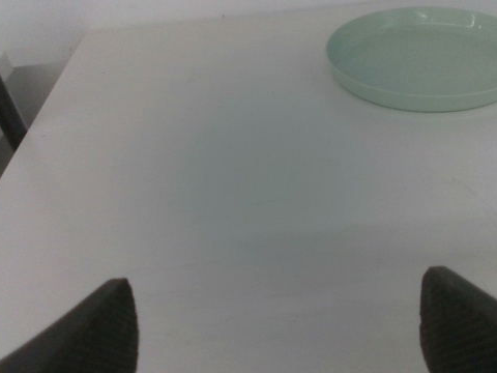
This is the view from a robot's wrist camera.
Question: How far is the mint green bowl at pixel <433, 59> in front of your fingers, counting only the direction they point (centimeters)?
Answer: 36 centimeters

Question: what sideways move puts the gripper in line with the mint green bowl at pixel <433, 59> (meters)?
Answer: right: 0.16 meters

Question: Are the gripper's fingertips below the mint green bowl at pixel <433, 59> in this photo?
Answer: yes

